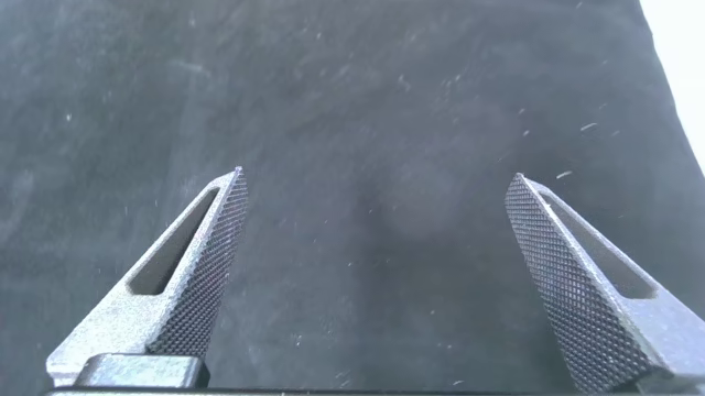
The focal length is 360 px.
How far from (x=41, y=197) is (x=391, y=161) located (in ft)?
0.702

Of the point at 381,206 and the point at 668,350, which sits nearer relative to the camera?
the point at 668,350

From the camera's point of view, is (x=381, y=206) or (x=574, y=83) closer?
(x=381, y=206)

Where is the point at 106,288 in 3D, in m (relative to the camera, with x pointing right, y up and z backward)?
(-0.135, -0.048, -0.196)

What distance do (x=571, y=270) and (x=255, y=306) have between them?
0.154 meters

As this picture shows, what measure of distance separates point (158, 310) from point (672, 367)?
0.331ft

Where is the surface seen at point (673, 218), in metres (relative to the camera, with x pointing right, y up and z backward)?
(0.200, -0.010, -0.218)

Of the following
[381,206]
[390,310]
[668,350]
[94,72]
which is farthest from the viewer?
[94,72]

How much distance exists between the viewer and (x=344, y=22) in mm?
274

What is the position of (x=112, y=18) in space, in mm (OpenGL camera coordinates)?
(-177, 137, -264)

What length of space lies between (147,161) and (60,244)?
0.067m

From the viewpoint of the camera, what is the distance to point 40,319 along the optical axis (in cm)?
18.9

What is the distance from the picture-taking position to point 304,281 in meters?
0.200

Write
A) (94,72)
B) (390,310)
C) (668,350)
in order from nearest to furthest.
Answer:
1. (668,350)
2. (390,310)
3. (94,72)

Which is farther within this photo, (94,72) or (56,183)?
(94,72)

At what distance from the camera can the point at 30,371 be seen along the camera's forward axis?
0.590 ft

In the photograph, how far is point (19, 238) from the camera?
0.669ft

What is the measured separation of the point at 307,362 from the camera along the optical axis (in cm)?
18.5

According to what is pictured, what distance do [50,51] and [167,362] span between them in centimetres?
29.0

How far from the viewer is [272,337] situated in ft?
0.618

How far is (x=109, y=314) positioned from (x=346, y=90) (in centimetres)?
20.9

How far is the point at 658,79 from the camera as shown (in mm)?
256

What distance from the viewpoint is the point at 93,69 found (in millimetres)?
247
